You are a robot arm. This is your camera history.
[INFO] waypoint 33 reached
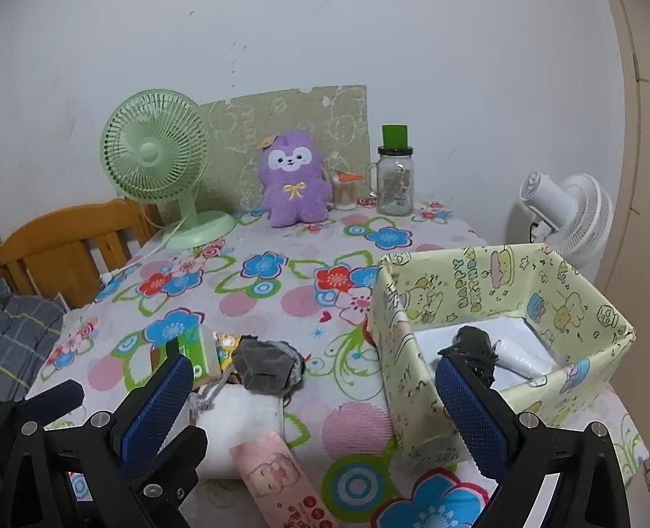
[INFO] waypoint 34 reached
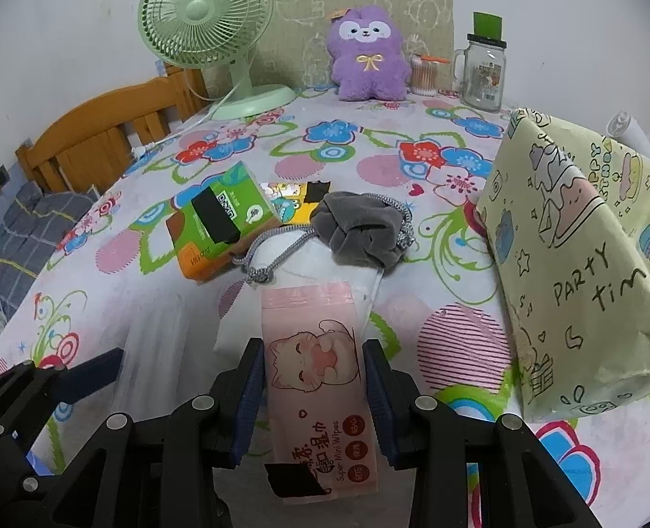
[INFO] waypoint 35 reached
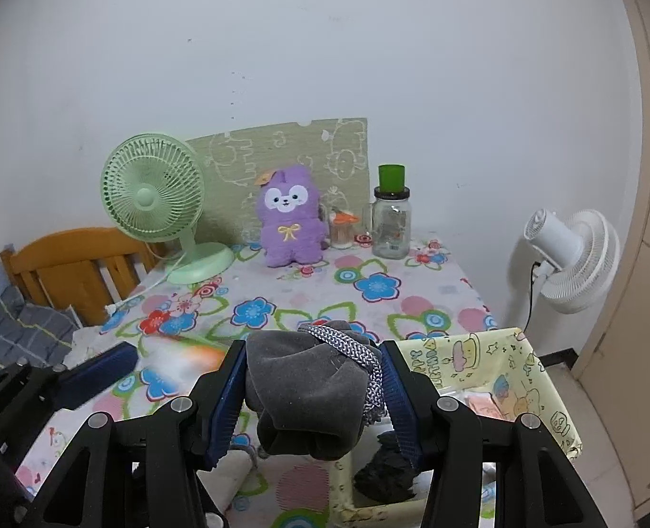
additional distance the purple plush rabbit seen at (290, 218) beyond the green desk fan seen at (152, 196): 143 mm.
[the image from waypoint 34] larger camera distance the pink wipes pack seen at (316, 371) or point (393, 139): Point (393, 139).
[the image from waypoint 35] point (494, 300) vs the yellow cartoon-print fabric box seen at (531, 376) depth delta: 622 mm.
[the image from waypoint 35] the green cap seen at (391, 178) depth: 529 mm.
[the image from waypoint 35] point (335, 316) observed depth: 453 mm.
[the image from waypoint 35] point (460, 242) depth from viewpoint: 737 mm.
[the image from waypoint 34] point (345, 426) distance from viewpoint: 99 mm.
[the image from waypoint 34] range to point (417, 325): 158 mm.
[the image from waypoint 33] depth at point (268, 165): 584 mm.
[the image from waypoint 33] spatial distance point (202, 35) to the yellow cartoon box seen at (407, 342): 743 mm.
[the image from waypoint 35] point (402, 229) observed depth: 566 mm.
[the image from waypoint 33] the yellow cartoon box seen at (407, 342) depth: 163 mm.
